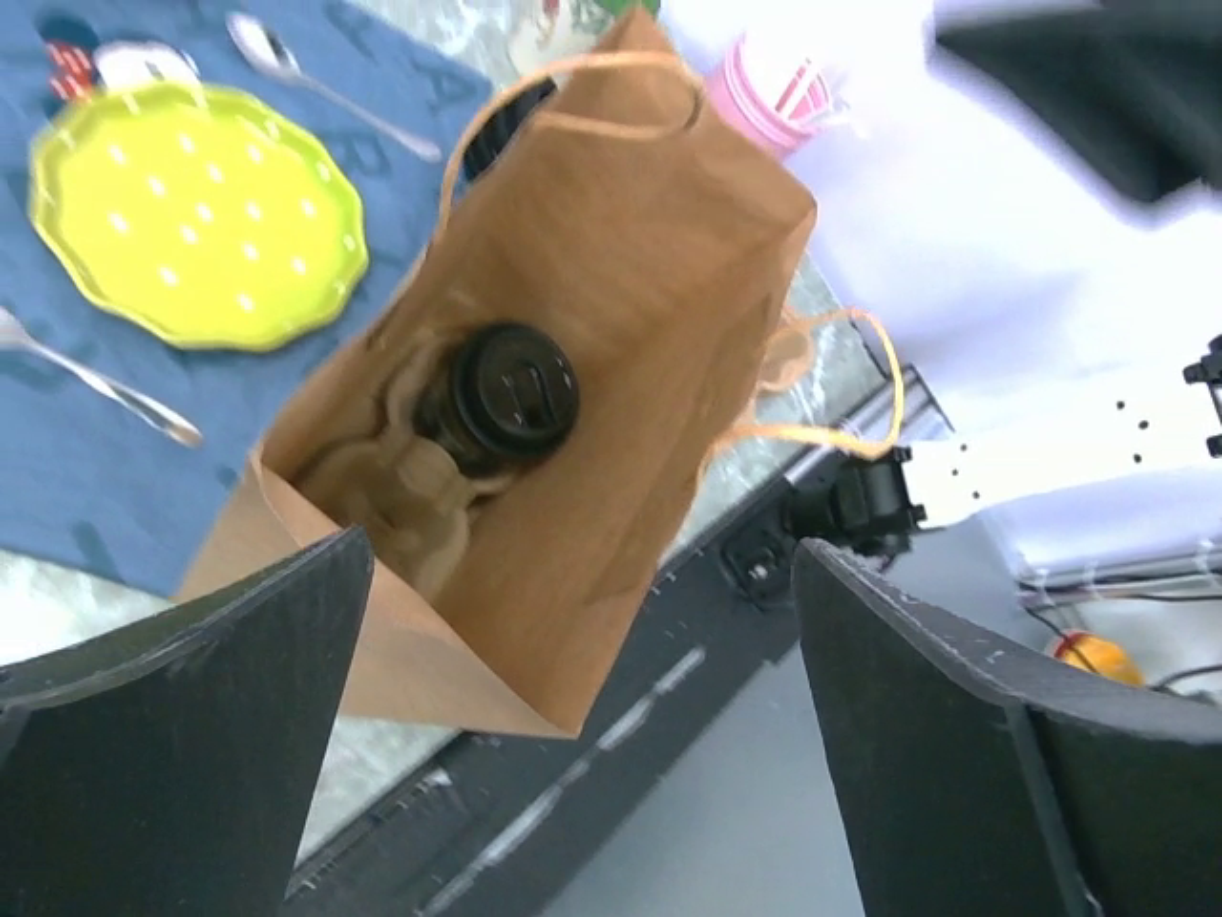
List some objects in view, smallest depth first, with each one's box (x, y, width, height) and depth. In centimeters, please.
1. blue cloth placemat: [0, 0, 489, 596]; 42.5 cm
2. black lidded jar: [412, 323, 167, 155]; 45.2 cm
3. silver spoon: [0, 306, 202, 141]; 45.6 cm
4. yellow polka dot plate: [29, 82, 340, 270]; 49.7 cm
5. silver spoon: [227, 13, 214, 149]; 55.1 cm
6. pink cup: [706, 38, 125, 121]; 63.7 cm

